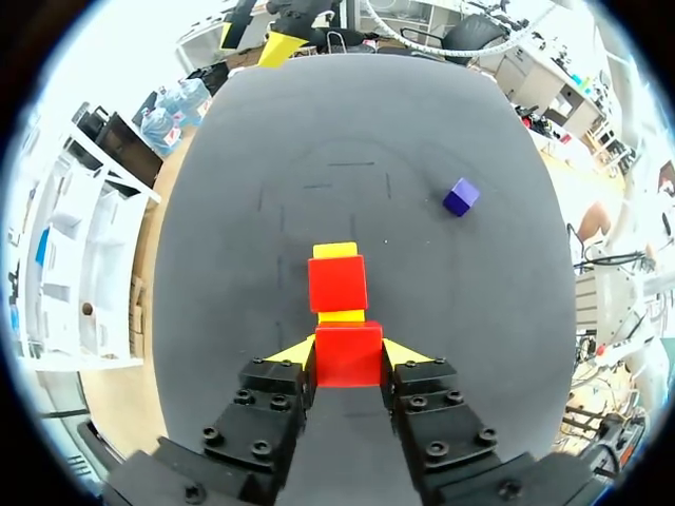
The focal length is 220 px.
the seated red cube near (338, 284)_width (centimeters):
3.0
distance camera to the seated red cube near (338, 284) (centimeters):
11.8
